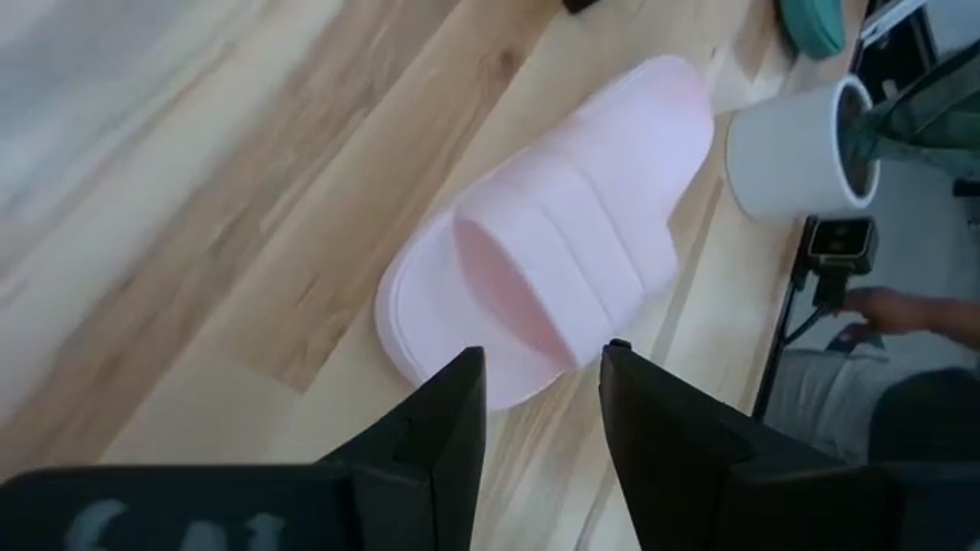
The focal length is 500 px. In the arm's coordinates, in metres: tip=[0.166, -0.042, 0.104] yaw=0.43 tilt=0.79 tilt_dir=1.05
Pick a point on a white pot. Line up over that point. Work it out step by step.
White pot: at (797, 146)
Going straight down, the gripper lands at: (337, 345)
Gap right in the picture ~ 0.304 m
Gap up in the picture ~ 0.133 m
Picture right, in the arm's axes = (cos(yaw), sin(yaw)) = (cos(0.43), sin(0.43)) = (0.909, 0.417)
Picture up, in the arm's axes = (-sin(yaw), cos(yaw)) = (-0.417, 0.909)
Move = gap right * picture right + gap up * picture up = 0.304 * (0.909, 0.417) + 0.133 * (-0.417, 0.909) = (0.221, 0.248) m
Goal = tip + move = (0.166, -0.042) + (0.221, 0.248) = (0.387, 0.206) m
Length of the move = sqrt(0.221**2 + 0.248**2) = 0.332 m
Lined up before the move (within 0.02 m)? 0.332 >= 0.02, so no
